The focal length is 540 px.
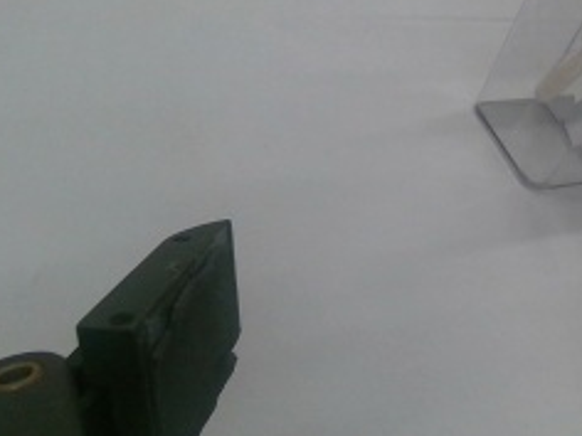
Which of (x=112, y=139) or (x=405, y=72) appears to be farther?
(x=405, y=72)

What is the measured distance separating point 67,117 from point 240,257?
3.52 inches

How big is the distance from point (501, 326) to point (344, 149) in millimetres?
97

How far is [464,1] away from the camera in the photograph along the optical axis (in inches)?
12.78

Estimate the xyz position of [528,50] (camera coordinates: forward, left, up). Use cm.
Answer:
(21.5, -10.0, 7.1)

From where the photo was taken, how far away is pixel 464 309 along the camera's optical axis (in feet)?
0.59

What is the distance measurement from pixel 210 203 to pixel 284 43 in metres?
0.11

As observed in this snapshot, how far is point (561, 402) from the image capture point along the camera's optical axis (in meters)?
0.16

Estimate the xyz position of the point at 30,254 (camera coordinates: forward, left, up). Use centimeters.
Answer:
(17.7, 7.8, -1.2)

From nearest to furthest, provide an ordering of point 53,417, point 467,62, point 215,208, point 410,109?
point 53,417 < point 215,208 < point 410,109 < point 467,62

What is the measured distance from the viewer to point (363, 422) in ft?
0.50

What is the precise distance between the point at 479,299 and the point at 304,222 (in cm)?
6.9

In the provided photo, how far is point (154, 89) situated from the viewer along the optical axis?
234 millimetres

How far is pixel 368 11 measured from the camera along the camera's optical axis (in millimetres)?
300

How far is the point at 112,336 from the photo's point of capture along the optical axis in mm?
65

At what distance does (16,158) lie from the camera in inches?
7.93

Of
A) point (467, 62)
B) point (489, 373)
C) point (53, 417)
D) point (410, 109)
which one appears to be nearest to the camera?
point (53, 417)

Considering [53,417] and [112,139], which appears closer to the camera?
[53,417]

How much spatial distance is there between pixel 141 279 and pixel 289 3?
0.817 ft

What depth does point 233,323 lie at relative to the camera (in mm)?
92

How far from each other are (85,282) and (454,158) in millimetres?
153

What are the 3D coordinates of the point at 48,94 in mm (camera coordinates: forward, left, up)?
(224, 92, 47)

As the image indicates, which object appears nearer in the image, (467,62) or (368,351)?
(368,351)
